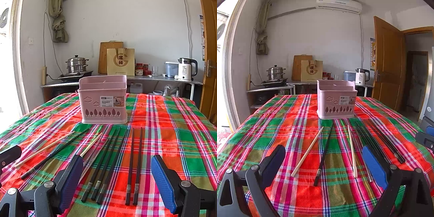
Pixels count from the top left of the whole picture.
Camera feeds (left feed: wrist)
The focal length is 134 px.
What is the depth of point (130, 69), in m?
1.394
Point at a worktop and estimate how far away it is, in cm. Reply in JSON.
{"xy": [193, 156], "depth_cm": 25.6}
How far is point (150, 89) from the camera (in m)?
1.658
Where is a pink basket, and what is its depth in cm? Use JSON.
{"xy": [104, 99], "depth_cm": 38.3}
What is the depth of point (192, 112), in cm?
47.1
